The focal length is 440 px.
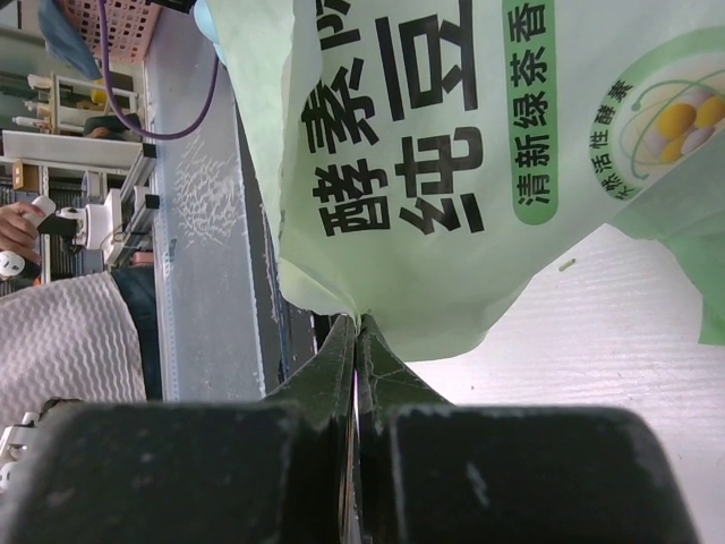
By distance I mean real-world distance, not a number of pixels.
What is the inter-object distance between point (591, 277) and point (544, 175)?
0.129m

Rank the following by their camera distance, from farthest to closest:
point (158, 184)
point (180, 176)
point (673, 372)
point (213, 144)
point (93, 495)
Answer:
point (158, 184) > point (180, 176) > point (213, 144) > point (673, 372) > point (93, 495)

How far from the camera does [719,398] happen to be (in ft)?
0.588

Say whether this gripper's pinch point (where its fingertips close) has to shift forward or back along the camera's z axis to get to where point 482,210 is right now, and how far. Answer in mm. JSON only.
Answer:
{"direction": "back", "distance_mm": 31}

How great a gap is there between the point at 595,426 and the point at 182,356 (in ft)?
2.617

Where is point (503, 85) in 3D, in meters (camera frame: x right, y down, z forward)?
(0.033, -0.044, 0.103)

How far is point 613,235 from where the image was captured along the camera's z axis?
21.1cm

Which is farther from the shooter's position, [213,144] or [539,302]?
[213,144]

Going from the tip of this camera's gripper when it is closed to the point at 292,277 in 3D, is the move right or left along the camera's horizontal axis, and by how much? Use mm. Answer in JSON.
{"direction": "left", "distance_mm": 18}

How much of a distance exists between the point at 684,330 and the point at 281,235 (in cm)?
17.8

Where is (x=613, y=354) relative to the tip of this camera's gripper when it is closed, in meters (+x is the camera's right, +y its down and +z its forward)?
(0.123, 0.022, 0.062)

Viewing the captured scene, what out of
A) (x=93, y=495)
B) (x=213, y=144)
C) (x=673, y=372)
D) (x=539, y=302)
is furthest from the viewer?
(x=213, y=144)

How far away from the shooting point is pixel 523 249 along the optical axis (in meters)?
0.124

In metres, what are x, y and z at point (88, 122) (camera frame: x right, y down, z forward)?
(-2.275, -1.251, 3.641)

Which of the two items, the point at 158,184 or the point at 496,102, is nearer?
the point at 496,102

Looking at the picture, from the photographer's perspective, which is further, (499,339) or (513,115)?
(499,339)

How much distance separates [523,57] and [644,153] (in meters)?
0.039

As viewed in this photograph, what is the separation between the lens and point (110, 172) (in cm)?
362.2

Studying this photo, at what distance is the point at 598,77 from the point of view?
0.331 feet

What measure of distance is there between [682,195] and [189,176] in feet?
2.231

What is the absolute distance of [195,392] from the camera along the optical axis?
2.303ft

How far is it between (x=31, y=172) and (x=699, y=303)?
169.02 inches

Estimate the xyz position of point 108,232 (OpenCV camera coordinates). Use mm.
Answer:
(-603, -96, 1041)

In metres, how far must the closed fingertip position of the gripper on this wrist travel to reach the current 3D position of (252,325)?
0.401

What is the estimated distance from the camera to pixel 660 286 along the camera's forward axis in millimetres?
195

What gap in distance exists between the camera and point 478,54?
0.102 m

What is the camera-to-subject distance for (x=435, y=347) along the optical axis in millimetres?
148
